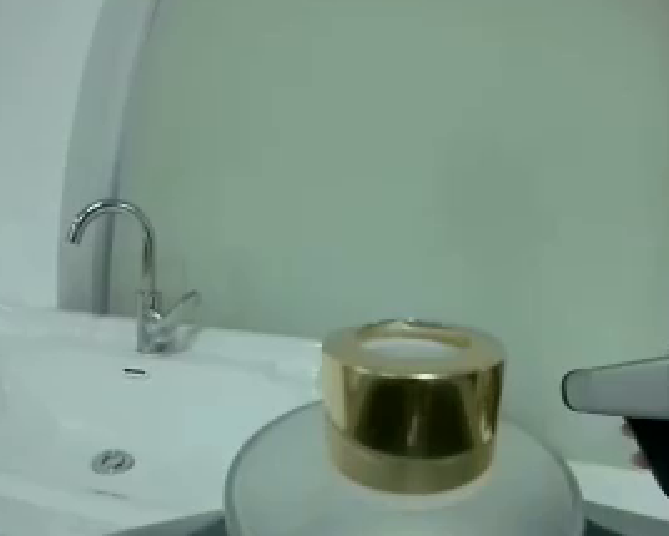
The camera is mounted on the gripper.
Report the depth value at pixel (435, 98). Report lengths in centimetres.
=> 84.2 cm
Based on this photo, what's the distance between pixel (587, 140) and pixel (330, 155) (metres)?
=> 0.649 m
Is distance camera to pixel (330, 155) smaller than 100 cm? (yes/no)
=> yes
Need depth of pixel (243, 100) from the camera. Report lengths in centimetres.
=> 85.9 cm
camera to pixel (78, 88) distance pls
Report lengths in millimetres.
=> 712 mm
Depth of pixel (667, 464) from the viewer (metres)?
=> 0.138 m
